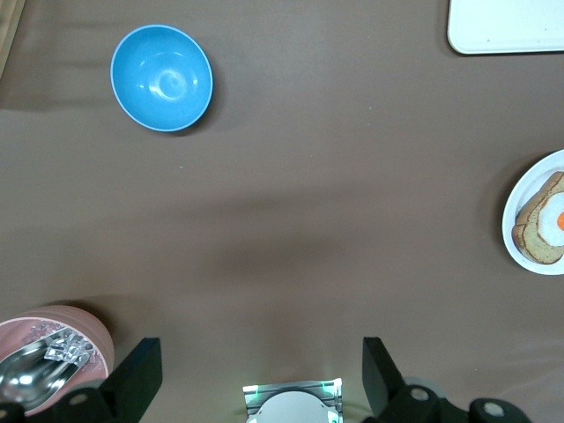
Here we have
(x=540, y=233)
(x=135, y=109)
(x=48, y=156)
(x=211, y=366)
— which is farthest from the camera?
(x=211, y=366)

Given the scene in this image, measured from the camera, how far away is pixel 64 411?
98mm

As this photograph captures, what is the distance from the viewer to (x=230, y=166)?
54.6 centimetres

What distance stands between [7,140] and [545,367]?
3.474 ft

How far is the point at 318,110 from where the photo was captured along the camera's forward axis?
53.0 centimetres

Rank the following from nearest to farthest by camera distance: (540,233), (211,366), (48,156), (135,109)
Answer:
(135,109) < (48,156) < (540,233) < (211,366)

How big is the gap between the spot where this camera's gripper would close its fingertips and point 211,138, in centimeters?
42.4

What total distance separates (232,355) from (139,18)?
0.580m

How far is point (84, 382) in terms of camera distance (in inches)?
23.72

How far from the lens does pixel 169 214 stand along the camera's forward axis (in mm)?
563

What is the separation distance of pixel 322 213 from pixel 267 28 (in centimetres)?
29.5

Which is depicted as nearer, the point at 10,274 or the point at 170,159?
the point at 170,159

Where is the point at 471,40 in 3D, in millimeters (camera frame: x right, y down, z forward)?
(282, -266, 513)

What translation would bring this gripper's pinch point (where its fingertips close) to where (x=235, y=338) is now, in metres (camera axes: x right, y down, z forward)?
(-0.081, 0.168, 0.471)

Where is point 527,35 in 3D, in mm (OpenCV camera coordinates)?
(369, -273, 516)

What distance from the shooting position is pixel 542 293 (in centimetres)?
64.2

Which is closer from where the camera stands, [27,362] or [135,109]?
[135,109]

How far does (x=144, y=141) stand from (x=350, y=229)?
36.4 cm

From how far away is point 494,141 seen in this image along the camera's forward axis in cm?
55.8

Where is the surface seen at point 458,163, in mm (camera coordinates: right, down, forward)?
(289, -86, 565)

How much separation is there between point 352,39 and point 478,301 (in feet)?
1.703

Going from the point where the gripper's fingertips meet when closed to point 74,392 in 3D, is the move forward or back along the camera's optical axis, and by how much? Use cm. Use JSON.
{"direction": "back", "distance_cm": 5.9}

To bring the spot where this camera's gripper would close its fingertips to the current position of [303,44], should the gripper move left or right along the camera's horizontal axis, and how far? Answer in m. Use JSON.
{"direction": "right", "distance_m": 0.038}

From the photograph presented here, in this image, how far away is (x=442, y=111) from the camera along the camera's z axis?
1.771ft

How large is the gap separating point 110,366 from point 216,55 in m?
0.526

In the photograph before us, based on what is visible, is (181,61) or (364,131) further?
(364,131)

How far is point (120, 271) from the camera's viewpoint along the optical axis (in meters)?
0.587
